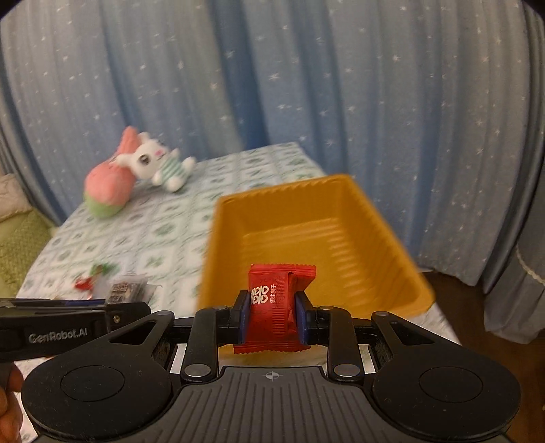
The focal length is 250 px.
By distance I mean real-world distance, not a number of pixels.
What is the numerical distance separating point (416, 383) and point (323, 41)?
84.3 cm

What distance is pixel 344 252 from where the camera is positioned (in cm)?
34.0

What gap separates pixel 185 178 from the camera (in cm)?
60.3

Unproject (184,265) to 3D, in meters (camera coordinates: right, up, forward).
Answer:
(-0.133, -0.045, 0.373)

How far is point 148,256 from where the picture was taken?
0.41 meters

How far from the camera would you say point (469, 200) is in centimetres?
82.2

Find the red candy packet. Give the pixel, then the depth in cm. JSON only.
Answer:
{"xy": [279, 307], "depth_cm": 12.6}

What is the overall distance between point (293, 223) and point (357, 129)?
525 mm

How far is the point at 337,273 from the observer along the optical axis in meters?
0.31

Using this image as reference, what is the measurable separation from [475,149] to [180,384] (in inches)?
42.64

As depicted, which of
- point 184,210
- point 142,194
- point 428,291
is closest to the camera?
point 428,291

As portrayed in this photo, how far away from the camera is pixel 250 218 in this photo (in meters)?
0.40

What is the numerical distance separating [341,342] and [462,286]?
1361 millimetres

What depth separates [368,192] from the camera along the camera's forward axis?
86.7 cm

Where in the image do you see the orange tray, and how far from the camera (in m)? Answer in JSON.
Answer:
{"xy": [371, 218], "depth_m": 0.288}

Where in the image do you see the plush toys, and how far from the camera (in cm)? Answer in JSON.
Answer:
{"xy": [136, 174], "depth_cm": 54.1}

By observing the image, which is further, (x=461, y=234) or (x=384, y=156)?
(x=461, y=234)

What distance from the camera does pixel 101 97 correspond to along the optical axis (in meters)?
0.71

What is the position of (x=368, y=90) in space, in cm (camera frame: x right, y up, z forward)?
(29.3, 44.3, 64.7)

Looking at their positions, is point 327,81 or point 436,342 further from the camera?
point 327,81

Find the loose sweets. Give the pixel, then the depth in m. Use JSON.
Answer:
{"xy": [83, 283], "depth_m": 0.357}
